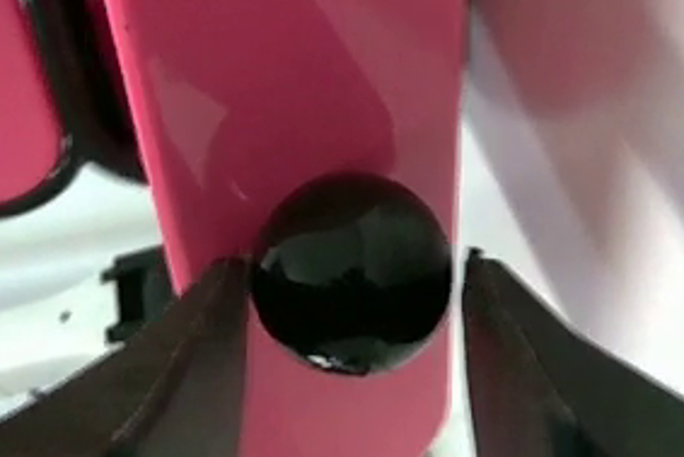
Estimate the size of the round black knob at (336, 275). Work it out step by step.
True size ≈ 2.9 cm
Opposite edges: (252, 275), (450, 275)
Apparent size = 450 - 252 = 198 px
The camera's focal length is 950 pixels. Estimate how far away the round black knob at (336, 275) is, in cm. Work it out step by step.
Depth = focal length · true size / apparent size = 950 · 2.9 / 198 = 13.9 cm
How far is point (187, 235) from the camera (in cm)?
14.5
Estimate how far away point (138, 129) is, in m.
0.133
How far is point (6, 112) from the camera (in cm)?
27.2
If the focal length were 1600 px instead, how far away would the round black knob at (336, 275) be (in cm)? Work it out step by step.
Depth = focal length · true size / apparent size = 1600 · 2.9 / 198 = 23.4 cm
